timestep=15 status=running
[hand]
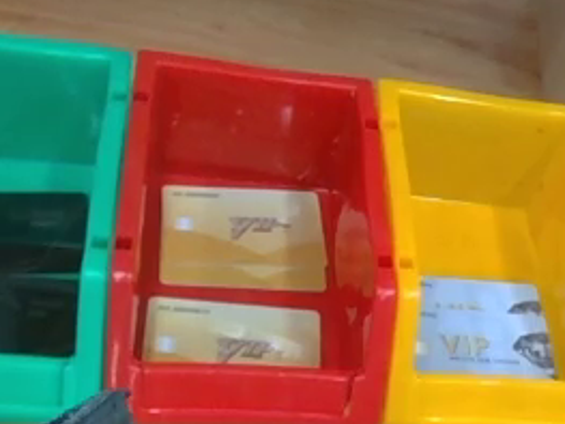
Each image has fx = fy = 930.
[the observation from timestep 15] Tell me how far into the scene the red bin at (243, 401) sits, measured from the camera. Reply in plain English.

About 40.6 cm.

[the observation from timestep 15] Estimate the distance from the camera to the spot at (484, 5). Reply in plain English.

69.0 cm or so.

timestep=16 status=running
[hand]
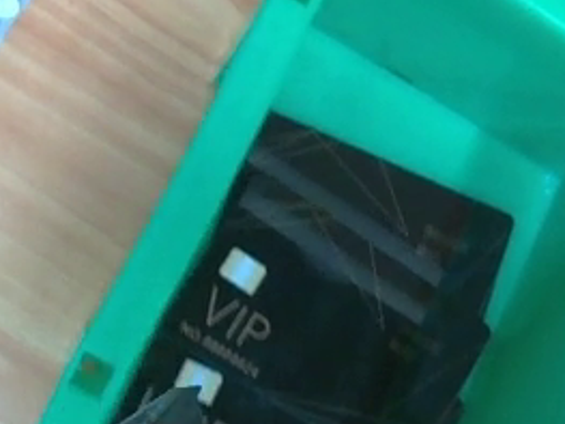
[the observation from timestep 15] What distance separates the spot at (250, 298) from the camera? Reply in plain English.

Somewhere near 48.0 cm.

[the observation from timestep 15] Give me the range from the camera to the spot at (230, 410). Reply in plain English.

Roughly 40.7 cm from the viewpoint.

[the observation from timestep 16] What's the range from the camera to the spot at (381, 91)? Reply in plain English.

It's 28.1 cm away.

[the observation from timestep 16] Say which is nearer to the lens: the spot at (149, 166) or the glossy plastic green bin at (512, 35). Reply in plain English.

It looks like the glossy plastic green bin at (512, 35) is nearer.

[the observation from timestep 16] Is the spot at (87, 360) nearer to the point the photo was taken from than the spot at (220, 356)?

Yes

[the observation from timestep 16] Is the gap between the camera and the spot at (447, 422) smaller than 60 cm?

Yes

